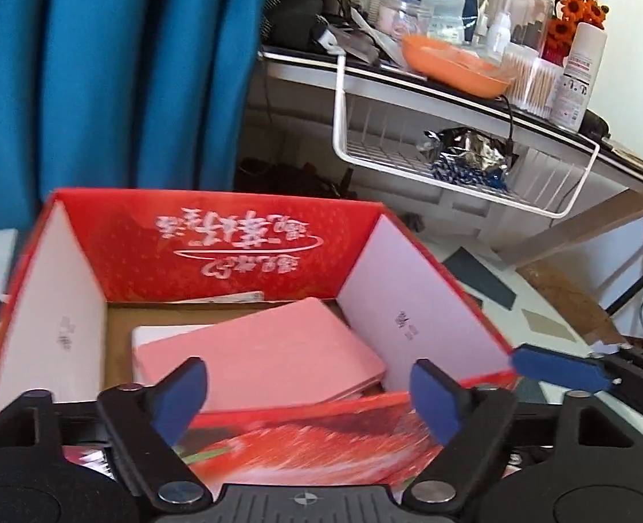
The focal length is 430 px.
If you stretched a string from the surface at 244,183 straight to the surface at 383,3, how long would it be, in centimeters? Around 43.4 cm.
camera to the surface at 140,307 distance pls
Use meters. Around 0.372 m.
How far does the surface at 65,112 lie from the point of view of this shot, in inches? Around 14.1 in.
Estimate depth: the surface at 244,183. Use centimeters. Around 82.7 cm.
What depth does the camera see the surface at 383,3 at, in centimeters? Around 55.8 cm.
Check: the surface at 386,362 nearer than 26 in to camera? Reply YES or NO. YES.
